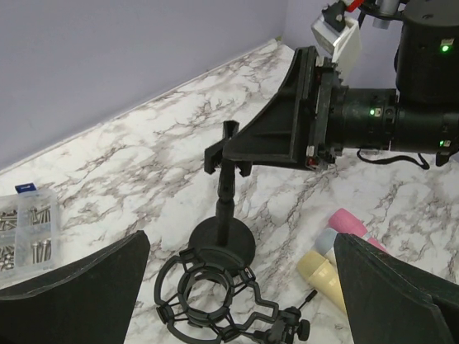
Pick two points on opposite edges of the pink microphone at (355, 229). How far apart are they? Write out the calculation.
True span: about 10.0 cm
Opposite edges: (333, 215), (383, 246)
Apparent span = sqrt((383 - 333)^2 + (246 - 215)^2) = 59 px
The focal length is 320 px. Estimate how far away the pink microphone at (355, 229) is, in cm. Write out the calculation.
Distance from the camera = focal length * true span / apparent span = 320 * 10.0 / 59 = 54.2 cm
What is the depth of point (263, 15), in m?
0.81
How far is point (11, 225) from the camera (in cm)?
50.7
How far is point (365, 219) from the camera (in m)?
0.60
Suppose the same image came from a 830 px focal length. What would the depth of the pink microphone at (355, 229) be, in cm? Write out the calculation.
Distance from the camera = focal length * true span / apparent span = 830 * 10.0 / 59 = 140.7 cm
